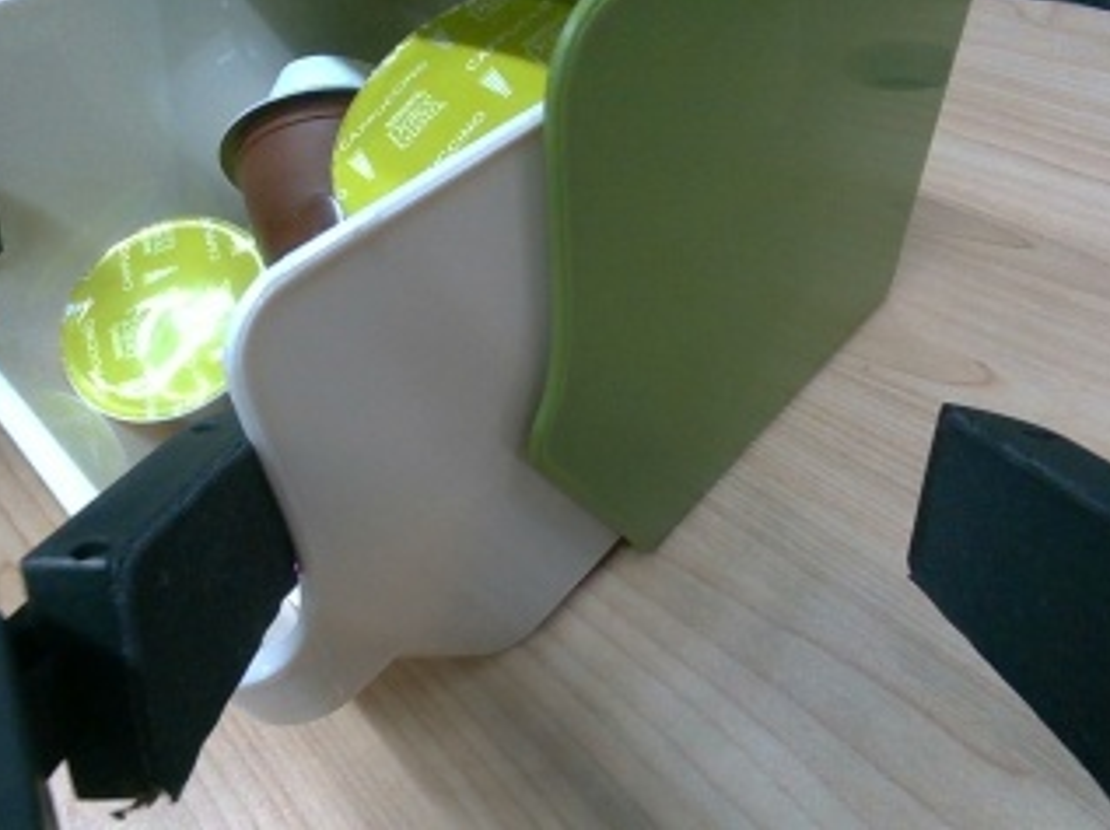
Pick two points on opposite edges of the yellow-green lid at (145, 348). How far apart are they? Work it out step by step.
Actual size ≈ 4.7 cm
Edges: (125, 417), (184, 222)
Size in pixels = sqrt((184 - 125)^2 + (417 - 222)^2) = 204 px
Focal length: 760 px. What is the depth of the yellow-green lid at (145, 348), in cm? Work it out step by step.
Distance from the camera = focal length * actual size / size in pixels = 760 * 4.7 / 204 = 17.5 cm
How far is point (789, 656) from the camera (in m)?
0.160
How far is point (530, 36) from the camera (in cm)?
13.3
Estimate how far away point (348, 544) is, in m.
0.094
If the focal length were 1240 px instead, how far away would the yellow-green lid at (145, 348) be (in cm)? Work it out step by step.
Distance from the camera = focal length * actual size / size in pixels = 1240 * 4.7 / 204 = 28.6 cm
